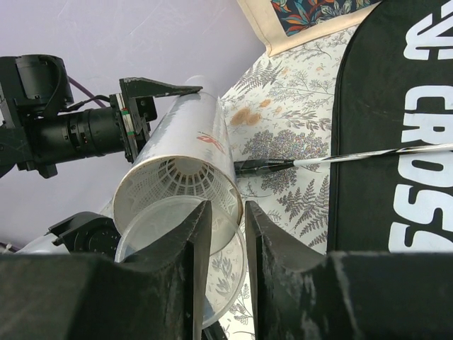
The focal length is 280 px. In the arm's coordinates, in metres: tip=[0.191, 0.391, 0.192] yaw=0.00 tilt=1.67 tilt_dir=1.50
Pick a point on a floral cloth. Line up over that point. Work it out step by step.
Floral cloth: pixel (277, 108)
Where the gripper would land: (231, 213)
Error right in the image: about -0.008 m, ignoring height (the point only appears right of the landing spot because of the viewpoint)
Error up in the image: about 0.329 m
Image right, in the arm's axes = (cos(yaw), sin(yaw)) = (cos(0.00), sin(0.00)) = (1.000, 0.000)
Image up, in the arm's axes = (-sin(yaw), cos(yaw)) = (0.000, 1.000)
Move = error right * image right + error up * image up = -0.008 * (1.000, 0.000) + 0.329 * (0.000, 1.000) = (-0.008, 0.329) m
Target = tip + move = (0.191, 0.391) + (-0.008, 0.329) = (0.183, 0.720) m
Length of the move = sqrt((-0.008)^2 + 0.329^2) = 0.329 m
Lined up before the move (within 0.02 m)? 0.329 >= 0.02, so no
